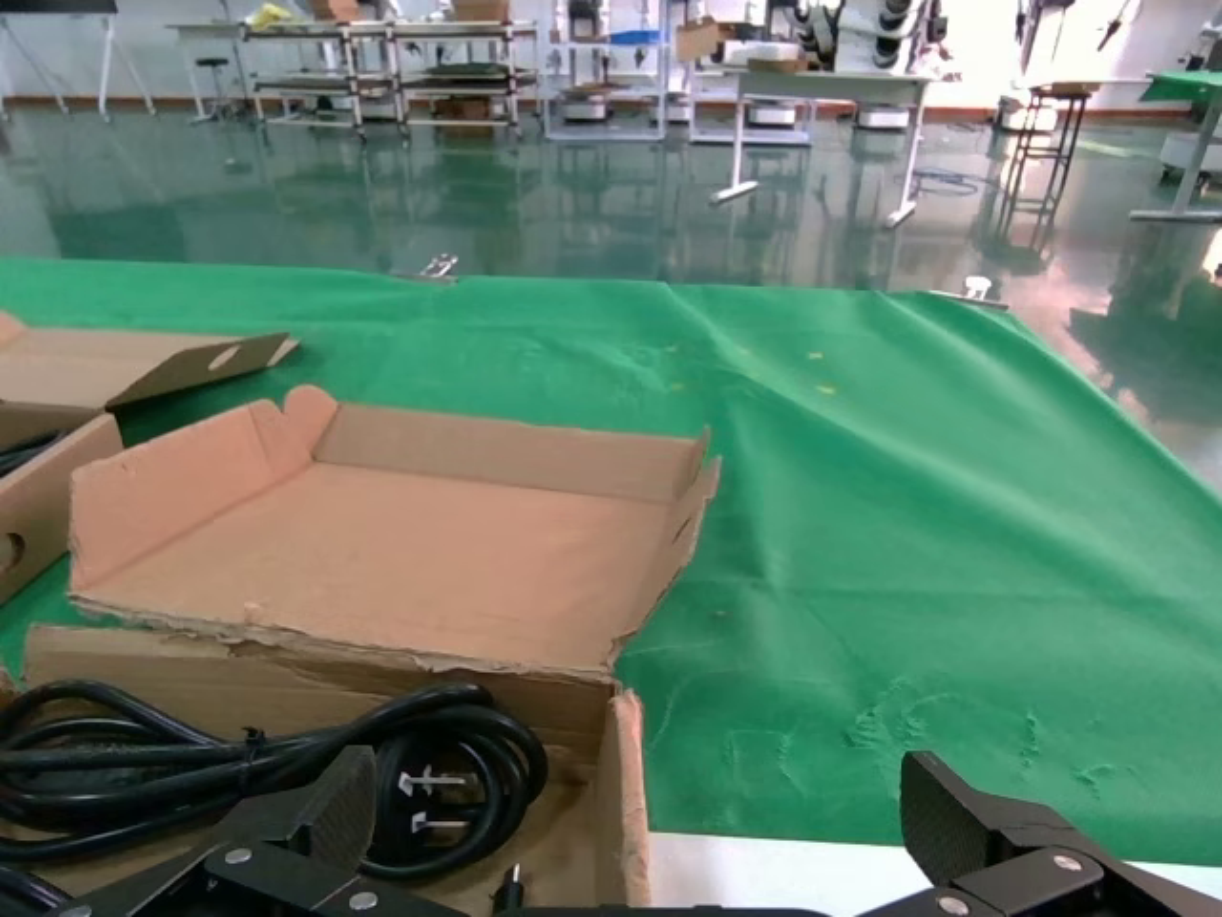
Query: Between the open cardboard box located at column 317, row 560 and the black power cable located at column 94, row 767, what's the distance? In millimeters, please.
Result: About 116 millimetres.
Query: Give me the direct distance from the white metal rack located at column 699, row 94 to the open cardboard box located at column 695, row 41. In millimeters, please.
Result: About 1293 millimetres.
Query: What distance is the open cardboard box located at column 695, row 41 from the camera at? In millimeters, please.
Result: About 3113 millimetres.
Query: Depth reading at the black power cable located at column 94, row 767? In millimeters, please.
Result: About 252 millimetres.
